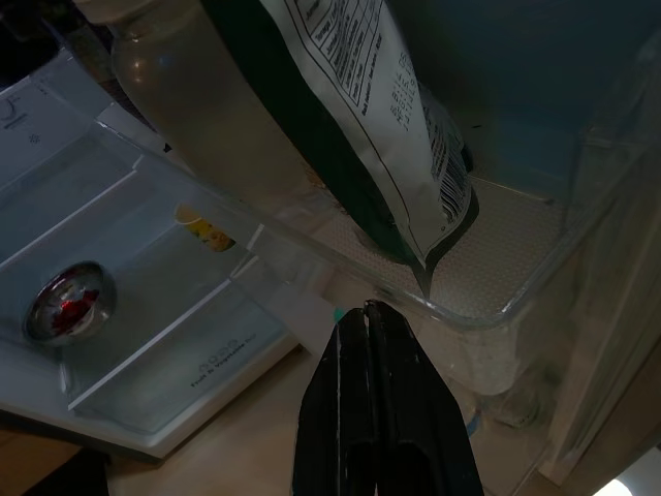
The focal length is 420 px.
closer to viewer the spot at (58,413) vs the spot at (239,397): The spot at (58,413).
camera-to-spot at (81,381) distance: 29.7 in.
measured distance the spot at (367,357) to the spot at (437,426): 0.8 in.
